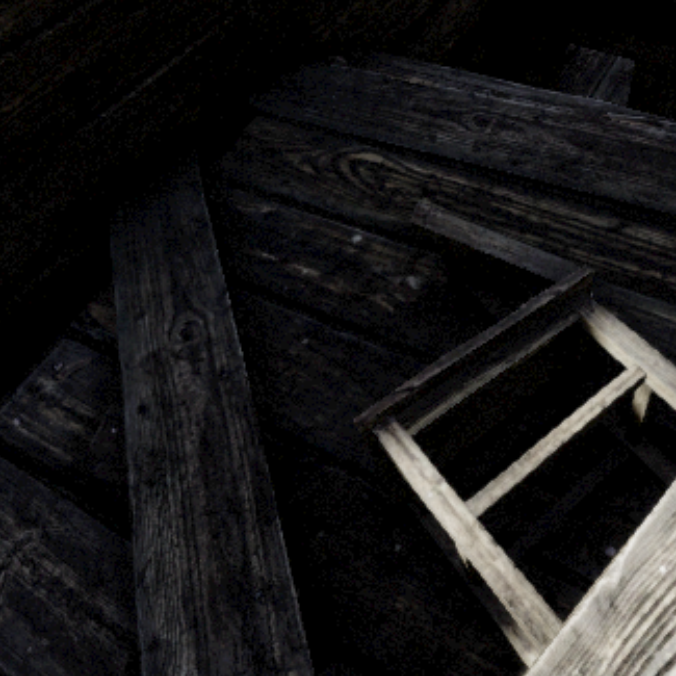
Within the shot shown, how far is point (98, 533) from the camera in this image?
203 cm

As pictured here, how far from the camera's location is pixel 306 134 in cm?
275

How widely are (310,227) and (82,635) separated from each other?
1.37 m

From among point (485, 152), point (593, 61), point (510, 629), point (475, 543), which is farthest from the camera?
point (593, 61)

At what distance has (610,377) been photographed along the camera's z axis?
178cm

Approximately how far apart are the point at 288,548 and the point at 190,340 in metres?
0.75

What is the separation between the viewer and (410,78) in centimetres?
319

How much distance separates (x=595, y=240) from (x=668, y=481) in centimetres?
85

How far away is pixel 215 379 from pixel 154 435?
0.22 m

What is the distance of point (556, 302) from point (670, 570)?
64 centimetres

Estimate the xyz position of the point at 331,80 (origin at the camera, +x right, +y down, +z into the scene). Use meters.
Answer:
(-0.03, -1.17, 2.87)

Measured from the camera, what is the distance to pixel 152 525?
191 centimetres

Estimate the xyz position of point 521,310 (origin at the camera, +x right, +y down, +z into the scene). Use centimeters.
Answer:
(41, -6, 144)

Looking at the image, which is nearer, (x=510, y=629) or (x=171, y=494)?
(x=510, y=629)

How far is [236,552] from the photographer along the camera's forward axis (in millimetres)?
1797

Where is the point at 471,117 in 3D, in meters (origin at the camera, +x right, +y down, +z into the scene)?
(0.54, -0.90, 2.54)

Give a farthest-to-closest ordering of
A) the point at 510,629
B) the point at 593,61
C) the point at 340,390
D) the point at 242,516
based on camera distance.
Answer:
1. the point at 593,61
2. the point at 340,390
3. the point at 242,516
4. the point at 510,629

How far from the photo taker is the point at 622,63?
7542 millimetres

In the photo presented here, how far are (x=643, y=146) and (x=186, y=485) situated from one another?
74.1 inches

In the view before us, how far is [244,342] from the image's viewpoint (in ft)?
7.53

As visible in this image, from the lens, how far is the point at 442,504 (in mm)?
1287

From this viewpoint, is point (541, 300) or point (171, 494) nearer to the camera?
point (541, 300)

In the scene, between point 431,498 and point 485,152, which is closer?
point 431,498
